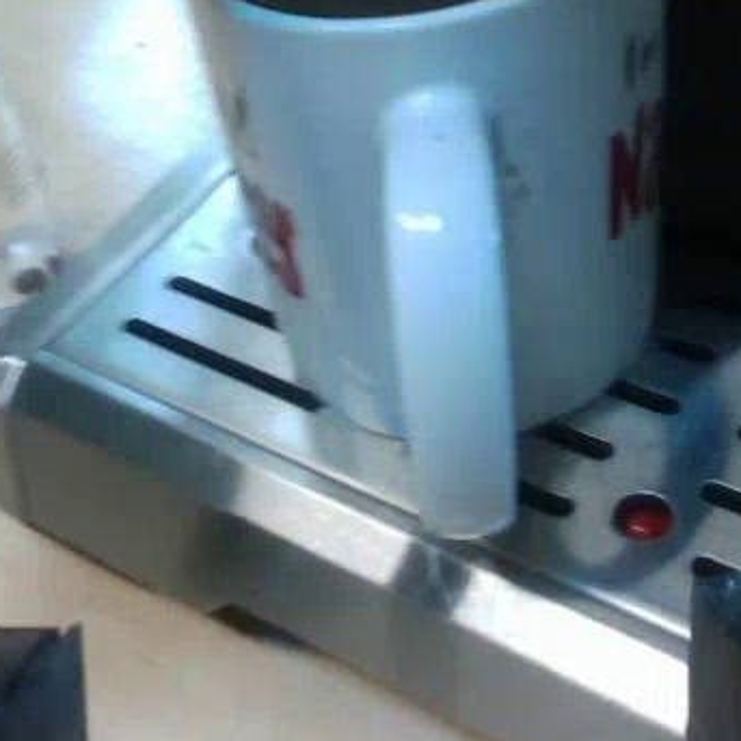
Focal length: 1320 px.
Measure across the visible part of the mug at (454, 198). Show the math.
Actual size ≈ 7.4 cm
Opposite edges: (245, 198), (655, 198)
Size in the image = 655 - 245 = 410 px
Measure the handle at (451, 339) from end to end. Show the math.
Actual size ≈ 7.0 cm
Opposite edges: (432, 87), (467, 537)
Size in the image = √((467 - 432)² + (537 - 87)²) = 451 px
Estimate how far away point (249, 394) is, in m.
0.277
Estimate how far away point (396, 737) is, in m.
0.280
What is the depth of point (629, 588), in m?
0.231
